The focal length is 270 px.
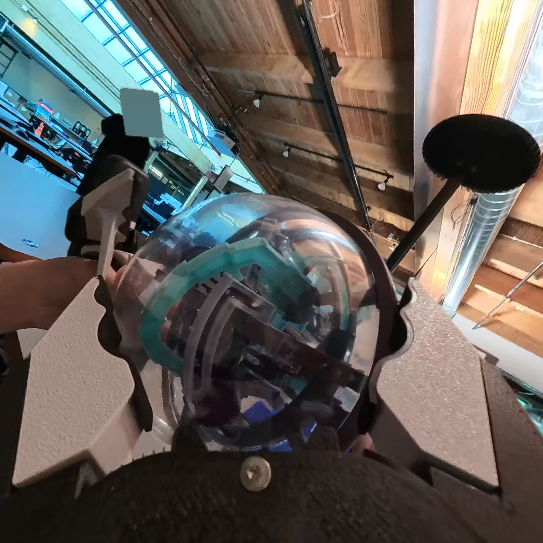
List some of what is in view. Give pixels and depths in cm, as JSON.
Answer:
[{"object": "pole", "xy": [480, 152], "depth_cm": 109.6}, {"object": "person", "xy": [124, 152], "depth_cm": 24.8}]

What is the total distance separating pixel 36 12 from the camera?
4525 millimetres

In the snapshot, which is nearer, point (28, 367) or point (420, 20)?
point (28, 367)

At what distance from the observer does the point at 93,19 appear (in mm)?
4876

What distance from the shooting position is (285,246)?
0.419ft

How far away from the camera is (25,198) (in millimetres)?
885

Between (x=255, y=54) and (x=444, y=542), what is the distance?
5.01 metres

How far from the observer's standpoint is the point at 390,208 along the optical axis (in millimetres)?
4942

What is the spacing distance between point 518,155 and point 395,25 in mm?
2334

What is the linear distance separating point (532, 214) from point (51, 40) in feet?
25.18

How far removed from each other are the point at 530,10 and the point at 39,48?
6.81m

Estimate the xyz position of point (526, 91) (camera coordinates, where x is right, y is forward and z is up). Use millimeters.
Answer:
(1390, 1619, 971)

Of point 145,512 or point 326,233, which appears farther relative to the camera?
point 326,233

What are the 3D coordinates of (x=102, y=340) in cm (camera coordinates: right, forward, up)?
(-5.4, 8.0, -2.2)

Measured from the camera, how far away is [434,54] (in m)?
1.84

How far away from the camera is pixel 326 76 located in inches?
117.01

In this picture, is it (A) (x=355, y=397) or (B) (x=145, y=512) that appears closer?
(B) (x=145, y=512)

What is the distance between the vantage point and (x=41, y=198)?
1015 mm
